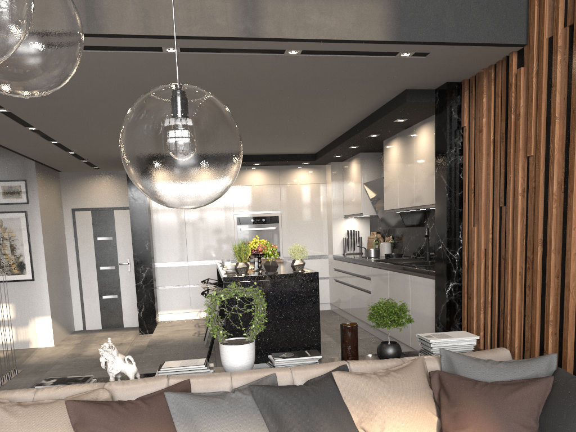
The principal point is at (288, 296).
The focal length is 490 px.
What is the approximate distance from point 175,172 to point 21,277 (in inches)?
280

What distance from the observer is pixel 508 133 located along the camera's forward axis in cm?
329

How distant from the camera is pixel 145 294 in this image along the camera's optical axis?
23.5 ft

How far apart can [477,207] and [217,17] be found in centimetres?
226

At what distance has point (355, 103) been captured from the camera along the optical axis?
14.4ft

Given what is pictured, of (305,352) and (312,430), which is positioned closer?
(312,430)

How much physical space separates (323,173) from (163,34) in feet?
17.0

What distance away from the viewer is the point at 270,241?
25.3ft

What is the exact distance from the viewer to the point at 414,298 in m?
4.73

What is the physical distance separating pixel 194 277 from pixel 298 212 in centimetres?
191

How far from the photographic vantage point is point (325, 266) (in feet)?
25.9

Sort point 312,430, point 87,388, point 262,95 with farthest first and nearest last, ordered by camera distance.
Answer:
point 262,95 → point 87,388 → point 312,430

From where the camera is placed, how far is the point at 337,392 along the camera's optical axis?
2.46m

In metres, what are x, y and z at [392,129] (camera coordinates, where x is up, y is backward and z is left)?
(1.73, -5.11, -1.09)

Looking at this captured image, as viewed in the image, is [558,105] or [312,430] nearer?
[312,430]

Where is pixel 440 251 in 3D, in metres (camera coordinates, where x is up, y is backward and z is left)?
(0.38, -4.10, -1.27)

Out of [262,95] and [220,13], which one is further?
[262,95]

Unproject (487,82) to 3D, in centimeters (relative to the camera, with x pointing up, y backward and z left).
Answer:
(152, -352, -143)

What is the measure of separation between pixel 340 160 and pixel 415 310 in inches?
133

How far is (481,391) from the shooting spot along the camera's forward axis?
240 centimetres

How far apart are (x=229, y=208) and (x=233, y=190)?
0.27m

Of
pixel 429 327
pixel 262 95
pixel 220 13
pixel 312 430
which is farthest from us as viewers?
pixel 429 327

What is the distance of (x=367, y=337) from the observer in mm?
5923
